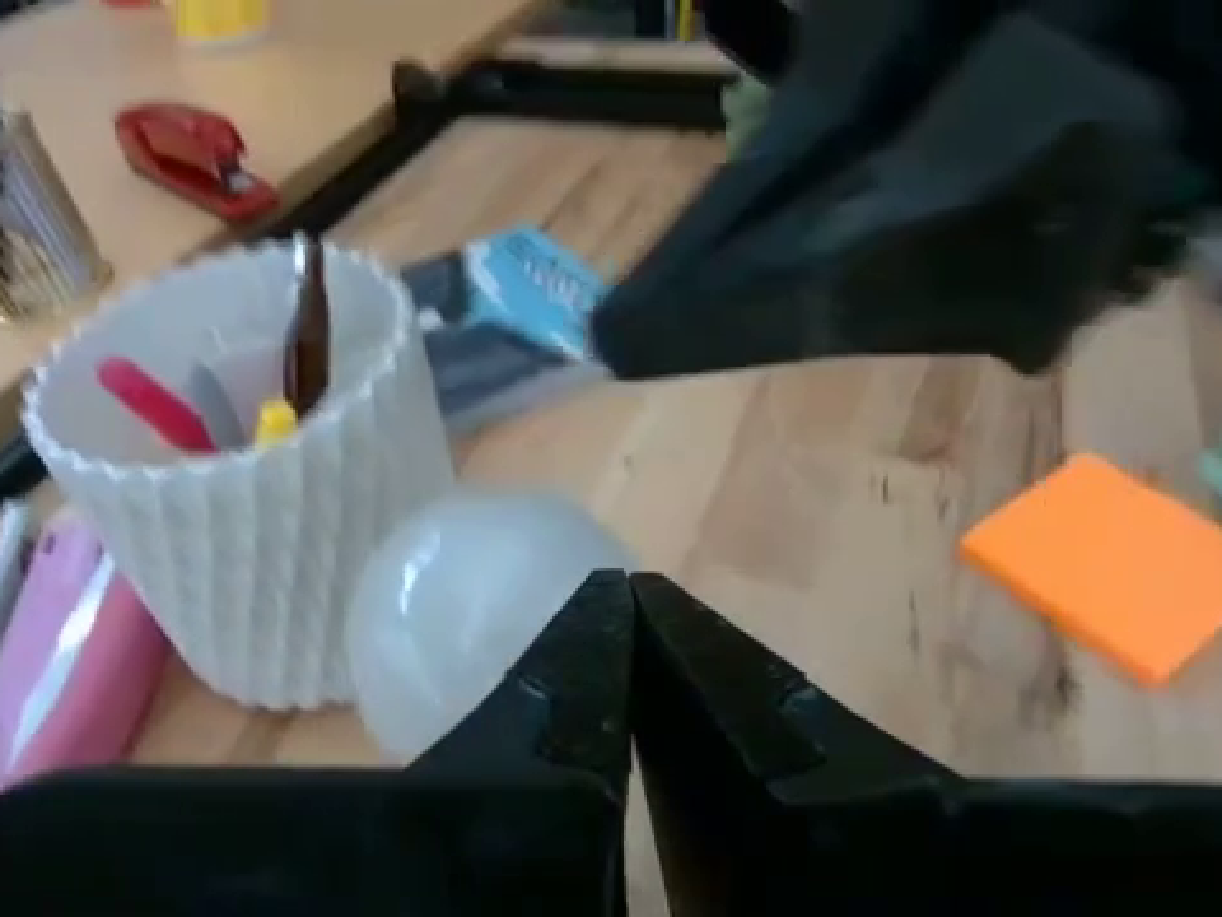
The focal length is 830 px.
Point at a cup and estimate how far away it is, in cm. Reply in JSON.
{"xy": [243, 531], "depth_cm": 22.2}
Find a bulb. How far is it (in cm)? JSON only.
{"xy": [434, 610], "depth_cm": 13.7}
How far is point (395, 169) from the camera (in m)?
0.612
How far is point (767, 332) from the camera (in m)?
0.135
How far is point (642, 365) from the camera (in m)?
0.137
